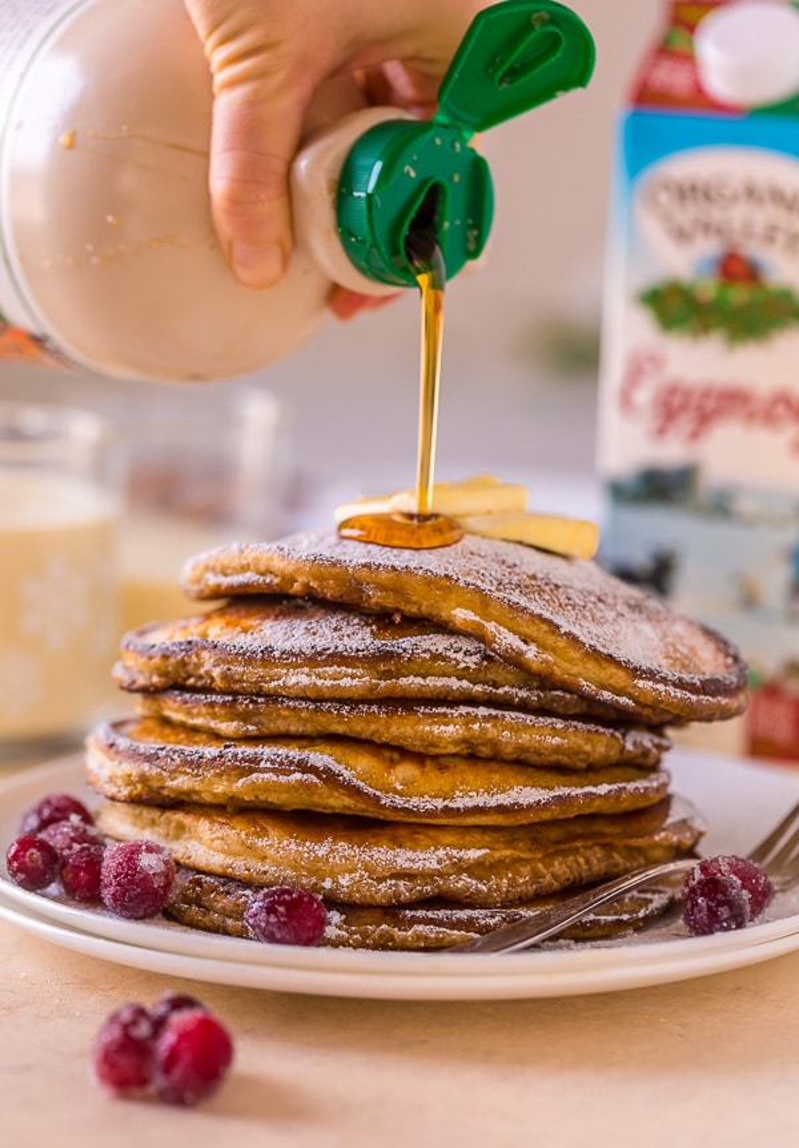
Need depth of the top pancake located at (505,613) from the camera. Measure in cm.
=> 45.7
which one is more distant the sugared cranberry located at (191,1056) or the stack of pancakes
=> stack of pancakes
How far off is the golden brown pancake located at (405,851) from whoever took this picture, in cm?
=> 44.9
I'm wondering how far the golden brown pancake located at (405,851) is from the top pancake located at (505,613). Measure in cm.
=> 5.4
Give an estimate of the distance between the stack of pancakes located at (406,735) and the sugared cranberry located at (191,1056). Measure in cm.
=> 9.0
For the log: distance between the point at (798,385) and the point at (637,334), in cm?
=> 5.3
